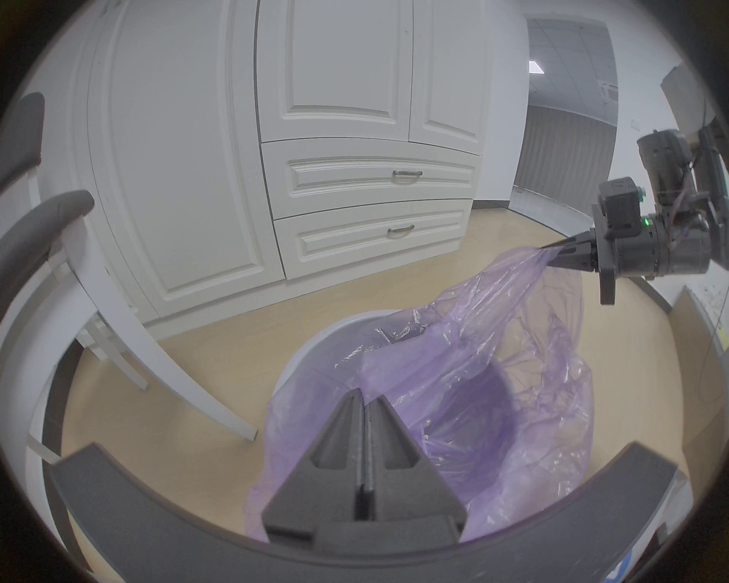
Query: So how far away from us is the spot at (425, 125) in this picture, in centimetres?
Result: Around 46.2 centimetres.
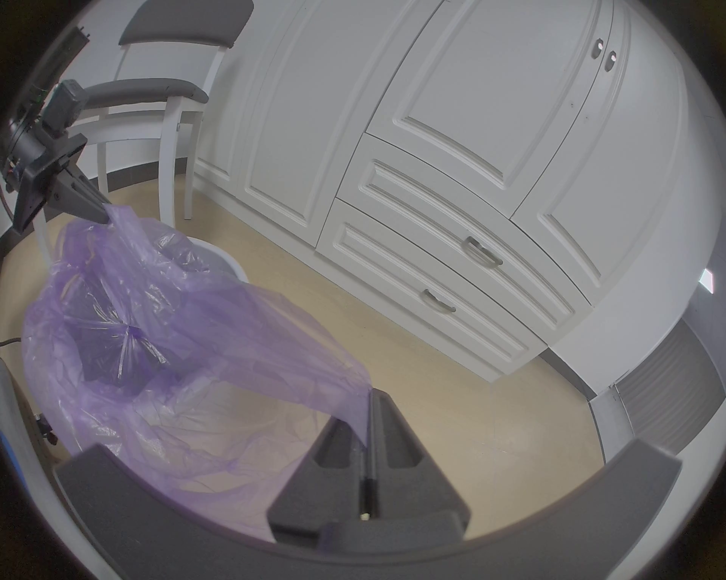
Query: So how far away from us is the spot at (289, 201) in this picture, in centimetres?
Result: Around 55.6 centimetres.
